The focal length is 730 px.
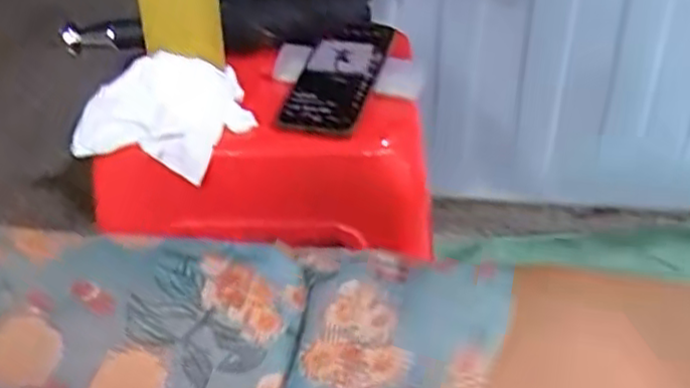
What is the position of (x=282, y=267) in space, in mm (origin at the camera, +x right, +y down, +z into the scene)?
(-18, 21, 210)

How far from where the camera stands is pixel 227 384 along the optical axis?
19.0cm

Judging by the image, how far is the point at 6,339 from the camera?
0.182 m

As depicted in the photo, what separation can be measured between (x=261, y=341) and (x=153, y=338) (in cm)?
2.8

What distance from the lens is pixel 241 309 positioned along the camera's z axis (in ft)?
0.648

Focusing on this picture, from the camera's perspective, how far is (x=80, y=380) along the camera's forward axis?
185 millimetres

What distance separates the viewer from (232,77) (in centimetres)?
66.4

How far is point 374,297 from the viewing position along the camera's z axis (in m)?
0.203

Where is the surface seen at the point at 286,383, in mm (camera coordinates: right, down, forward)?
(-16, 50, 193)

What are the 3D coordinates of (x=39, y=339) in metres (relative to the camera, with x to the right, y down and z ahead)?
(-0.077, 0.037, 0.183)

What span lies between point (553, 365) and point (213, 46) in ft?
1.821

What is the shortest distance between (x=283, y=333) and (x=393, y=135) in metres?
0.490

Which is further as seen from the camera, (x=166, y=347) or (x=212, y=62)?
(x=212, y=62)

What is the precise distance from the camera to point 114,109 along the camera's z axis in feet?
2.055

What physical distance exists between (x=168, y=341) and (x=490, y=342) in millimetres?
85

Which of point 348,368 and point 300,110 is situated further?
point 300,110

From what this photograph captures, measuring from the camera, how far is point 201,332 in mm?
192

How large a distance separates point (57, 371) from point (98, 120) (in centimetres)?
47.4

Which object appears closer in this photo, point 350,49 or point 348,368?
point 348,368

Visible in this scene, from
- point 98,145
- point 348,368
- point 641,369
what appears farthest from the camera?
point 98,145

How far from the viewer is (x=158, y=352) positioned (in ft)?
0.617

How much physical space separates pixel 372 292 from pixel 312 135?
0.434m

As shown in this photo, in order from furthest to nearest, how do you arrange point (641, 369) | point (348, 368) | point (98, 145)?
point (98, 145)
point (348, 368)
point (641, 369)
